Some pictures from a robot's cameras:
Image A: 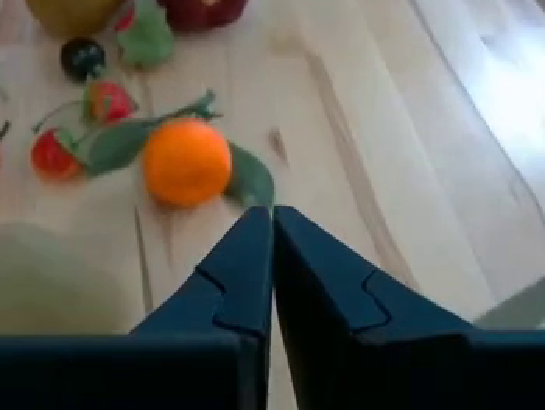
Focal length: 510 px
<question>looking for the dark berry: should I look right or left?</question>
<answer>left</answer>
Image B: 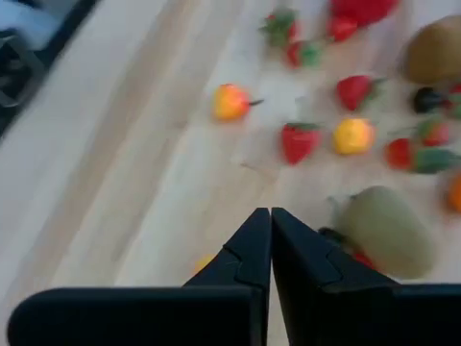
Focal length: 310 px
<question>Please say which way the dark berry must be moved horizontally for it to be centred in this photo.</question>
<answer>left</answer>
